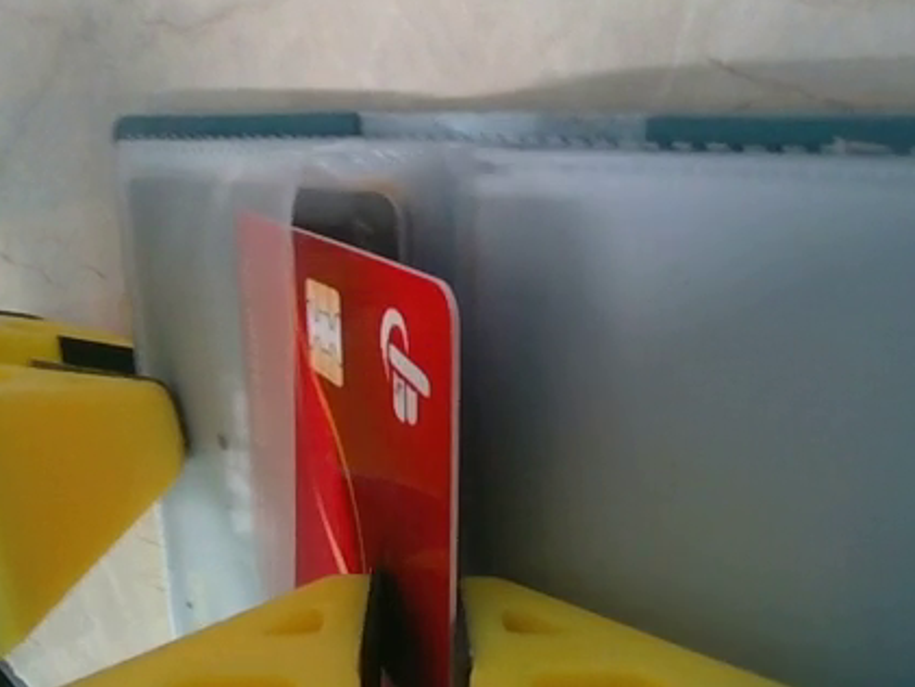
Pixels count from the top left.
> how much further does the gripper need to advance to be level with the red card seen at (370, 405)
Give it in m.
0.008
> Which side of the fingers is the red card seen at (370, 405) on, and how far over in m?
0.005 left
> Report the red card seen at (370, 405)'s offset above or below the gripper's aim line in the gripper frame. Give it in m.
0.023 up
